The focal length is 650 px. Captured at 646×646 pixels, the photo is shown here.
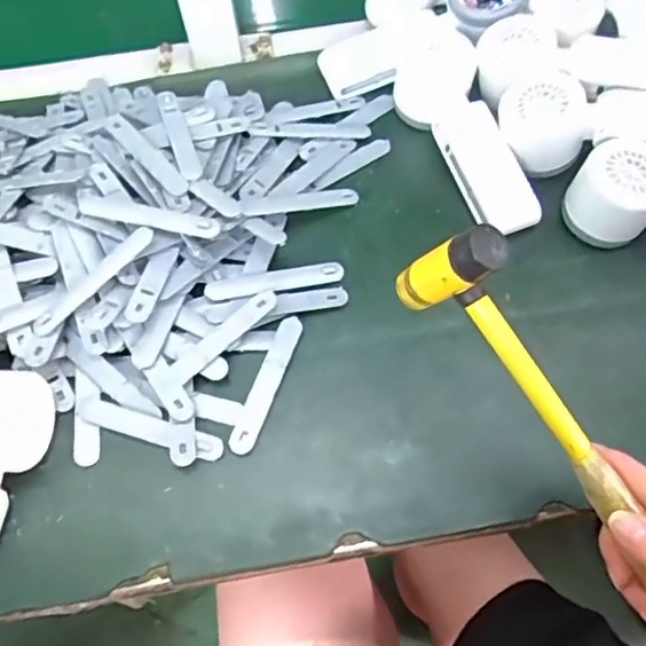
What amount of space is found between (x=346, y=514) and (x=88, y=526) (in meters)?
0.153

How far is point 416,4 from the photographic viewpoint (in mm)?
553

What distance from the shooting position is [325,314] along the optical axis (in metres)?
0.444

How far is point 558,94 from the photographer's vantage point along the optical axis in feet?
1.489

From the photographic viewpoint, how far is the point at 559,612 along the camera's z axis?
525 millimetres

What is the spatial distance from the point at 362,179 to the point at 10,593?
0.359 m

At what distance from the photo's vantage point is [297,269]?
0.454 meters

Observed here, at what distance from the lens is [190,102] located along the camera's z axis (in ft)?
1.614

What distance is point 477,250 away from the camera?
0.290 meters

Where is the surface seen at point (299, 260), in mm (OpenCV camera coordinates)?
(-17, -44, 460)

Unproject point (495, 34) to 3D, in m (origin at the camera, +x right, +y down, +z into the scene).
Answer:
(0.131, -0.219, 0.492)

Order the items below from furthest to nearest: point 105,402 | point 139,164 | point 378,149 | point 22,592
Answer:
point 378,149 → point 139,164 → point 105,402 → point 22,592

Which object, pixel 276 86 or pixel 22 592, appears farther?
pixel 276 86

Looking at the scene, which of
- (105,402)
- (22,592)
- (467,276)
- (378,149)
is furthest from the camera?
(378,149)

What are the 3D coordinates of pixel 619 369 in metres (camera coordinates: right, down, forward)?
(0.194, 0.030, 0.423)

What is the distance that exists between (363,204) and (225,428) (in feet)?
0.659

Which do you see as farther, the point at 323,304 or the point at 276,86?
the point at 276,86

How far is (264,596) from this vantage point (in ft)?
1.715

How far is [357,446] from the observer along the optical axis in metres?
0.398

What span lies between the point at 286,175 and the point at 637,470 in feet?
1.011

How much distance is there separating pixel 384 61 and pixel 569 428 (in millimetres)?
332

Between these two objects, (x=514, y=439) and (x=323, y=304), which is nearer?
(x=514, y=439)

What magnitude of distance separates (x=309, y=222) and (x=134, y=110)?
16.7 cm
